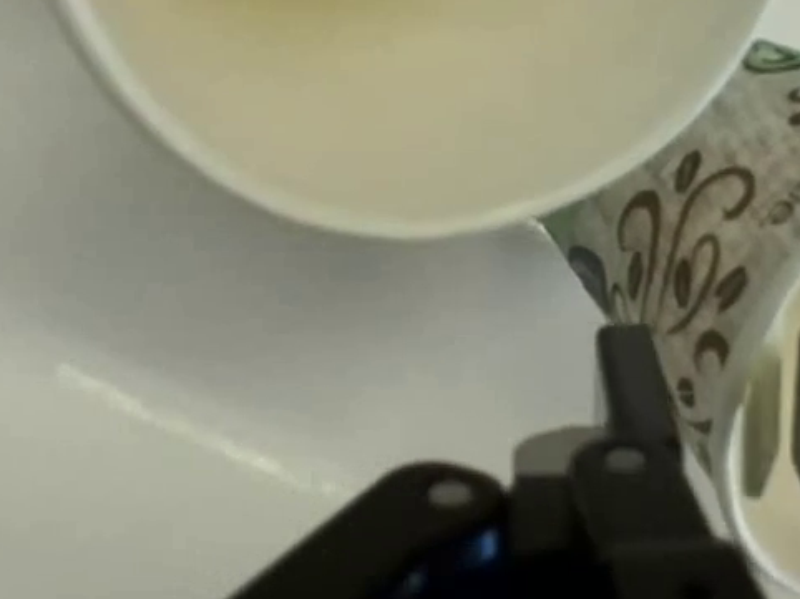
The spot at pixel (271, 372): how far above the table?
Measured up from the table, the spot at pixel (271, 372) is at 0.0 cm.
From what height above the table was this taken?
The camera is 23.6 cm above the table.
